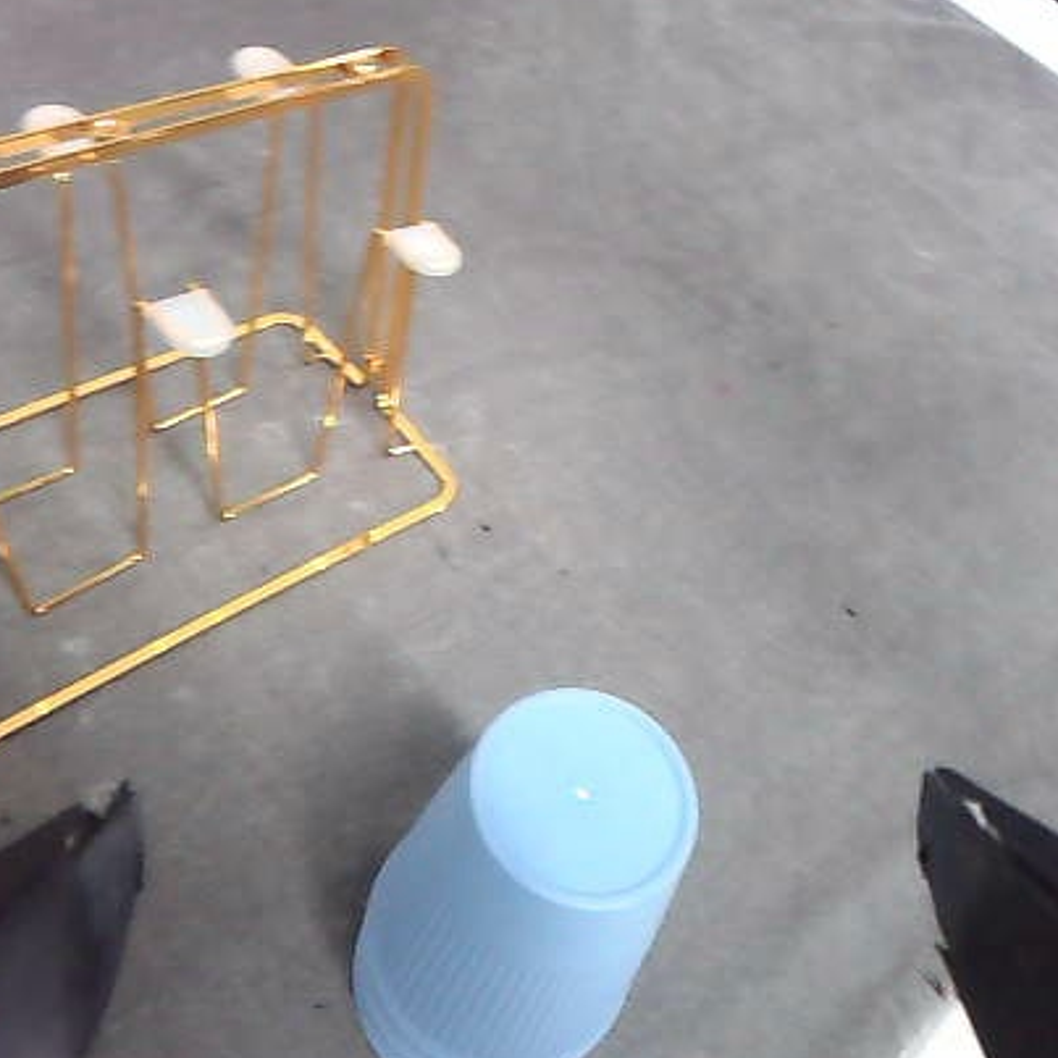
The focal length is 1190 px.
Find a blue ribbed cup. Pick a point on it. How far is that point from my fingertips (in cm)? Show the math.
Where the fingertips would meet: pixel (544, 813), depth ≈ 12.3 cm
Blue ribbed cup: pixel (518, 907), depth ≈ 29.0 cm
Forward = object depth - fingertip depth = 29.0 - 12.3 = 16.7 cm
Right of the fingertips ≈ -0.5 cm
Down from the fingertips ≈ 6.3 cm
Total distance = √(forward² + right² + down²) = √(16.7² + (-0.5)² + 6.3²) = 17.9 cm
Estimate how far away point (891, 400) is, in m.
0.622
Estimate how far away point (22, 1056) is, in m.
0.099
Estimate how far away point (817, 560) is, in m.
0.545
